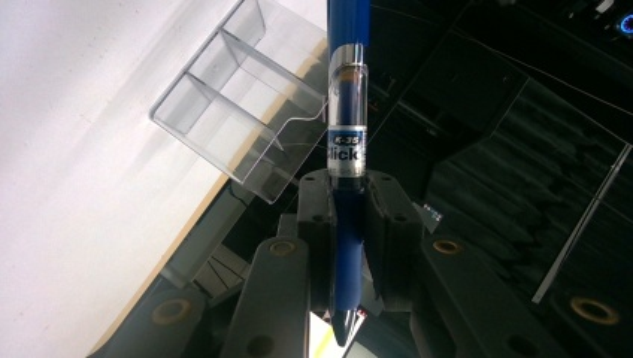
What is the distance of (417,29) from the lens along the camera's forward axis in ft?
5.835

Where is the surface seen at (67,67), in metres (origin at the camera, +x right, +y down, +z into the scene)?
(-0.122, -0.055, 0.159)

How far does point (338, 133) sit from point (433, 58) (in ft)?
6.389

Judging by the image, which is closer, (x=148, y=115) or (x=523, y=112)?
(x=148, y=115)

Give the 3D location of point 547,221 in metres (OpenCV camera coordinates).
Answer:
(1.483, 0.277, 2.066)

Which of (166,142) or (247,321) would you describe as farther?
(166,142)

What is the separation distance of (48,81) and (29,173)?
0.056 metres

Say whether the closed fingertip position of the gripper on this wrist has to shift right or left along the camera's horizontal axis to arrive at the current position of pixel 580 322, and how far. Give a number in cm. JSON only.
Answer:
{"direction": "right", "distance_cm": 3.2}

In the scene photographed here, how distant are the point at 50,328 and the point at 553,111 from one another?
258.8 cm

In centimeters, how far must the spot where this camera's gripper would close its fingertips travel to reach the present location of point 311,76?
13.8

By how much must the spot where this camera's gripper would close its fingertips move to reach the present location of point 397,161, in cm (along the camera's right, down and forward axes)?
(50.6, -11.1, 193.0)

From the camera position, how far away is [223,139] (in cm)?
22.3

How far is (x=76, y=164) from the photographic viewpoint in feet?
0.655

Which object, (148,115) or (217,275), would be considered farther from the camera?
(217,275)

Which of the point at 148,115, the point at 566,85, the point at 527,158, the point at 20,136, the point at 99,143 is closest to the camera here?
the point at 20,136

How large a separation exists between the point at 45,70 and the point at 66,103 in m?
0.022

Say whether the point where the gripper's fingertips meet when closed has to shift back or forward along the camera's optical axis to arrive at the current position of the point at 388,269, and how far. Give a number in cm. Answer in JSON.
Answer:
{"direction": "back", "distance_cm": 4.0}

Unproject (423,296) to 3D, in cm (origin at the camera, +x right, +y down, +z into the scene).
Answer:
(2.2, 2.4, 6.6)

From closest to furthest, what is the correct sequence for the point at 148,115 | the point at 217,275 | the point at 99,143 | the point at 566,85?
1. the point at 99,143
2. the point at 148,115
3. the point at 217,275
4. the point at 566,85

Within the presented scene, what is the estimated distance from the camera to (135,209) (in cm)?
28.7

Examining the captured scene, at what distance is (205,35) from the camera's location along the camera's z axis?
23.2 centimetres

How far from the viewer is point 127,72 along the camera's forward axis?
0.192 meters

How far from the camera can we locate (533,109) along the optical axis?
6.890 feet

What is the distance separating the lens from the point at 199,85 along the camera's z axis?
230 millimetres

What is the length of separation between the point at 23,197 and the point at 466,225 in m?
2.264

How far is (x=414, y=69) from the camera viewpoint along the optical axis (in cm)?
177.8

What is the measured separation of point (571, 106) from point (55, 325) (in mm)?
2631
